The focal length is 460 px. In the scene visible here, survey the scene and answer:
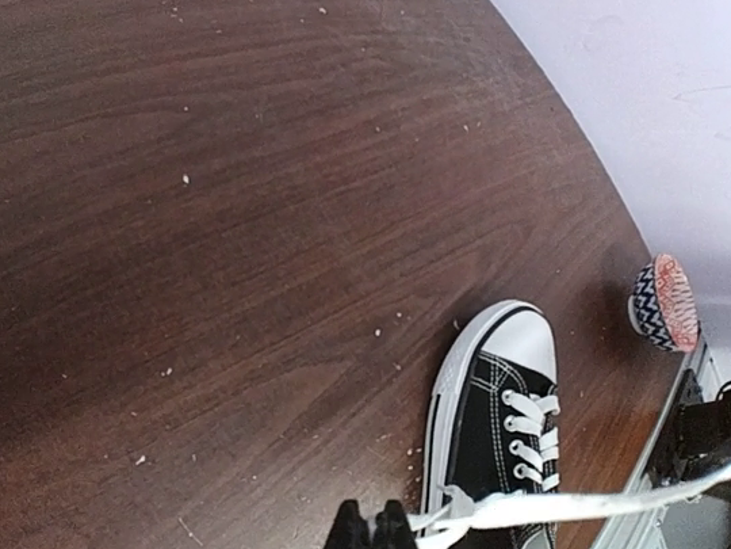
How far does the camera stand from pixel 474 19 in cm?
50.7

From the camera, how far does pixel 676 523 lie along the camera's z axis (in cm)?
39.9

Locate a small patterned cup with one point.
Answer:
(665, 301)

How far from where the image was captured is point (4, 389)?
168 millimetres

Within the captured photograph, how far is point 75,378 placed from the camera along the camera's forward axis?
189 mm

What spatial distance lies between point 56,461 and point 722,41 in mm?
751

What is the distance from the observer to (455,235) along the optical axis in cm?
35.1

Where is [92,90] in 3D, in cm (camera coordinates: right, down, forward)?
(-17.2, -11.7, 23.8)

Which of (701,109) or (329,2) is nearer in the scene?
(329,2)

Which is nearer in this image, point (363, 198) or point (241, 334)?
point (241, 334)

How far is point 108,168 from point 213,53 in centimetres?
12.2

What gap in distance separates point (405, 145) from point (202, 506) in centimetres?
29.3

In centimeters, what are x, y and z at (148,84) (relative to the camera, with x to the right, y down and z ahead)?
(-14.2, -12.5, 25.9)

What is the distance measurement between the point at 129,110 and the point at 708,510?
31.03 inches

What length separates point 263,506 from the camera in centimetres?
21.5

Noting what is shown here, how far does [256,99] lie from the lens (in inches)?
11.72

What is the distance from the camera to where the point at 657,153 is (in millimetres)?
536

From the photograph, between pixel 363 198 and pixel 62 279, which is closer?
pixel 62 279
